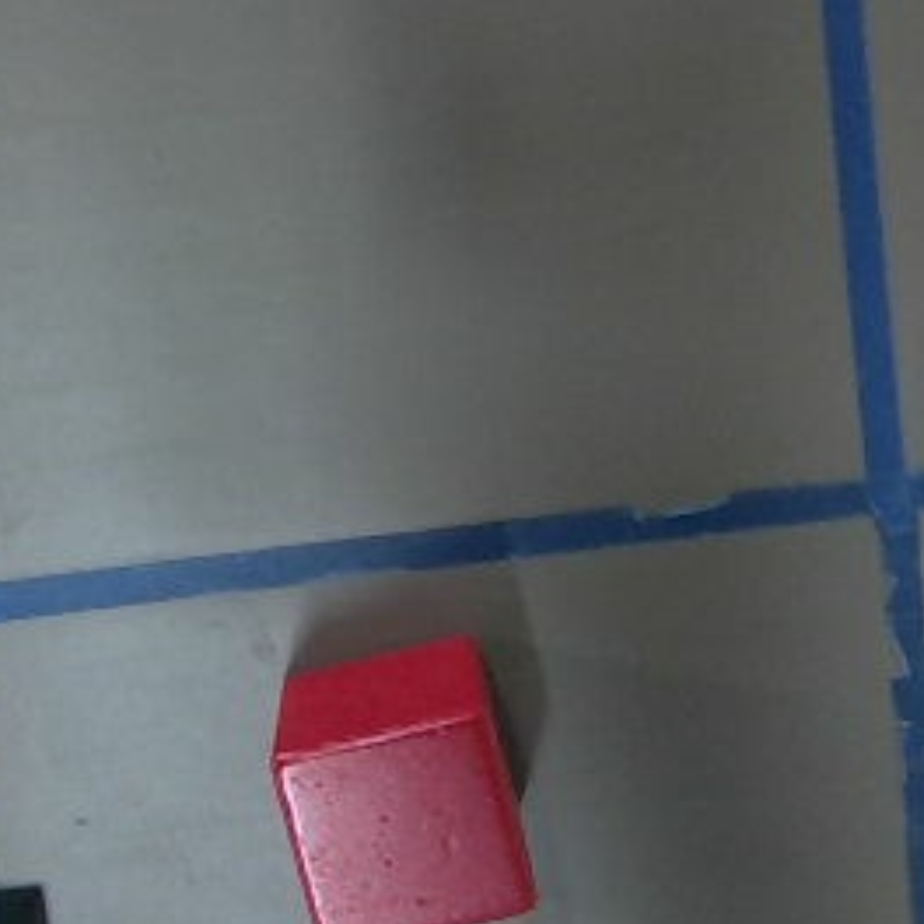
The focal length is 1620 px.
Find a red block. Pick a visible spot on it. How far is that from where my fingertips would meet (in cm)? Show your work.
Where the fingertips would meet: pixel (534, 914), depth ~ 16.0 cm
Red block: pixel (393, 789), depth ~ 35.3 cm
Forward = object depth - fingertip depth = 35.3 - 16.0 = 19.3 cm
Right of the fingertips ~ -1.6 cm
Down from the fingertips ~ 4.2 cm
Distance = sqrt(forward**2 + right**2 + down**2) = sqrt(19.3**2 + (-1.6)**2 + 4.2**2) = 19.8 cm
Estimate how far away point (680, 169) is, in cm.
38.7
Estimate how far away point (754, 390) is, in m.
0.395
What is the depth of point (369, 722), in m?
0.359
